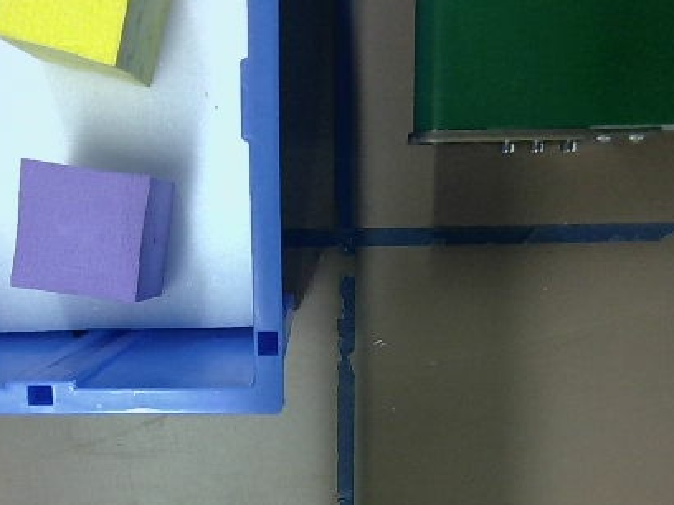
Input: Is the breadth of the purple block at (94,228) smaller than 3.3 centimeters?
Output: no
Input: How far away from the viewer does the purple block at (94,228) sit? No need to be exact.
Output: 0.35 meters
